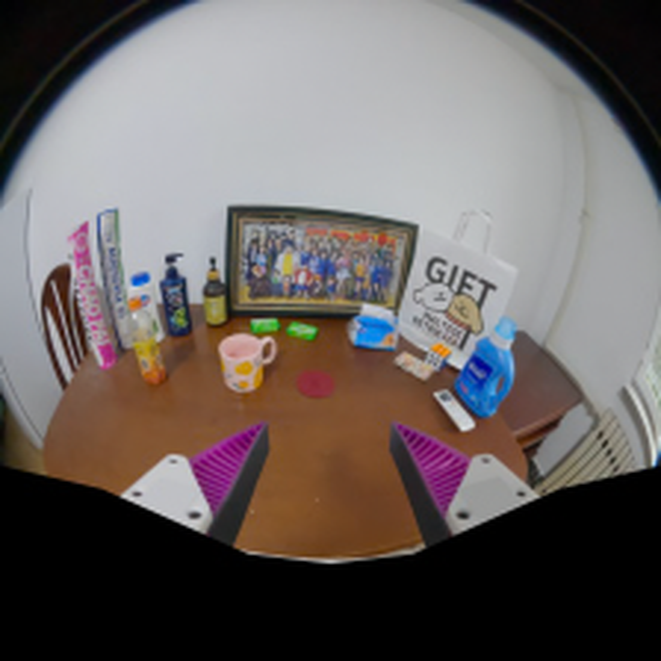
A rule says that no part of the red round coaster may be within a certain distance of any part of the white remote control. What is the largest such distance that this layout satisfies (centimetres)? About 25.8 centimetres
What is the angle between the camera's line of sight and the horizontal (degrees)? About 31°
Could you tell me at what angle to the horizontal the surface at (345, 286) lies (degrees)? About 81°
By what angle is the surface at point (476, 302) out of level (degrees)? About 87°
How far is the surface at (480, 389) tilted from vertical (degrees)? About 7°
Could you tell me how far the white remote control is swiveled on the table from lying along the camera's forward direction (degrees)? About 22°
